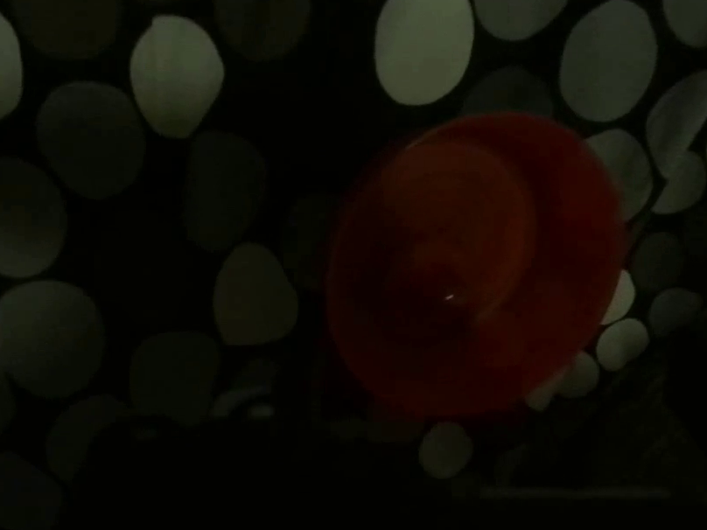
What is the distance between the spot at pixel (x=223, y=80) and the red bowl at (x=477, y=268), measured point to point (centimeters)? Return JSON.

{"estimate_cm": 13.0}

Could you estimate how far the red bowl at (x=477, y=268) is from the camera (centimeters)? Return JSON.

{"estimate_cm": 28.0}

Report the depth difference of the spot at pixel (x=85, y=407) with respect to the spot at pixel (x=223, y=80). Report lengths in centimeters. Return JSON.

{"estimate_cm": 3.6}

Between the spot at pixel (x=522, y=62) and the spot at pixel (x=668, y=299), how much farther out is the latter (centimeters)? Return JSON.

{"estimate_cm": 5.5}

Let me know the depth of the spot at pixel (x=692, y=208). Report lengths in centimeters. Return JSON.

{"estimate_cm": 28.4}

Give me the direct distance from the spot at pixel (x=364, y=331) to the spot at pixel (x=692, y=208). Report lengths in centimeters. Return JSON.

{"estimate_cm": 15.8}

Say the depth of the spot at pixel (x=604, y=466). Report lengths in centimeters. Return JSON.

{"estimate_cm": 29.7}

